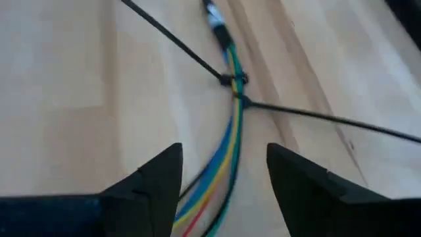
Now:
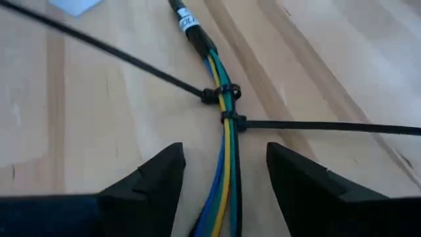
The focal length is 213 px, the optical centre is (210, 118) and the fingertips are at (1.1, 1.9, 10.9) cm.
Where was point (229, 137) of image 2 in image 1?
[237, 118]
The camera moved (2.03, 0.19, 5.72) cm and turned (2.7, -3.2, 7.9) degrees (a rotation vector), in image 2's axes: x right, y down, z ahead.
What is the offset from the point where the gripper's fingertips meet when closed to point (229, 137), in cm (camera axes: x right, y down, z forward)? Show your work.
In image 1: (237, 118)
Lens distortion: small
With the camera's turn undone = (237, 118) rotated by (-2.7, 3.2, -7.9) degrees = (250, 123)
Disparity in x = 250 - 229 = 21 px
Pixels from centre = 250 - 210 = 40 px
Depth = (focal length × move right - pixels from centre × move ahead) / disparity = (213 × 2.03 - 40 × 5.72) / 21 = (432.39 - 228.8) / 21 = 203.59 / 21 = 9.7 cm
Right of the camera = (x - centre x) × depth / focal length = (229 - 210) × 9.7 / 213 = 0.9 cm
Down from the camera = (y - centre y) × depth / focal length = (137 - 118) × 9.7 / 213 = 0.9 cm
From the fingertips = (right, down, depth) - fingertips = (0.9, 0.9, 9.7) - (1.1, 1.9, 10.9) = (-0.2, -1.0, -1.2) cm
Is that point where the fingertips would close? maybe
